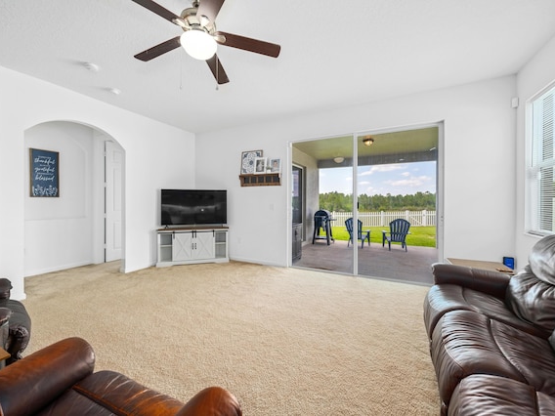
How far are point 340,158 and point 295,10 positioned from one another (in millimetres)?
2591

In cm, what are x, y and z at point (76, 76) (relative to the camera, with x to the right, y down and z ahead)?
(-242, -159, 311)

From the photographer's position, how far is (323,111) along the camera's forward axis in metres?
4.23

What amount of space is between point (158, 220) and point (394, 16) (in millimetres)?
4601

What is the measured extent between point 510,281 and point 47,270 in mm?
6015

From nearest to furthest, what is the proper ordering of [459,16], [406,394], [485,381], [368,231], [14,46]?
[485,381]
[406,394]
[459,16]
[14,46]
[368,231]

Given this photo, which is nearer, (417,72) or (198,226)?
(417,72)

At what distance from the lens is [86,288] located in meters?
3.44

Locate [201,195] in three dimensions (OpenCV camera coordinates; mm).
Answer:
(-1463, -238, 4953)

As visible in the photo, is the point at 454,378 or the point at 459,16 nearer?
the point at 454,378

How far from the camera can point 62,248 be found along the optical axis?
4.43 meters

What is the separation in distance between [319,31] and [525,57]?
2.28 meters

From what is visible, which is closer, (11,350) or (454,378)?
(454,378)

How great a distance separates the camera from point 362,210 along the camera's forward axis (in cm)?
407

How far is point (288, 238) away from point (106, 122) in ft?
11.4

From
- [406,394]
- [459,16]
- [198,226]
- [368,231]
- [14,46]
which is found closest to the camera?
[406,394]

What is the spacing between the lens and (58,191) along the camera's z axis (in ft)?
14.4

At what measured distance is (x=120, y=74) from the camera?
307 centimetres

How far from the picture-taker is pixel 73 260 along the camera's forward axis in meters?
4.59

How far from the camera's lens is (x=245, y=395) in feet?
5.06

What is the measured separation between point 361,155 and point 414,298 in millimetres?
2220

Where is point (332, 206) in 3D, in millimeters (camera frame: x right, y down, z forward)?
(978, -25, 4390)

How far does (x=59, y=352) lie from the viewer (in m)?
1.06
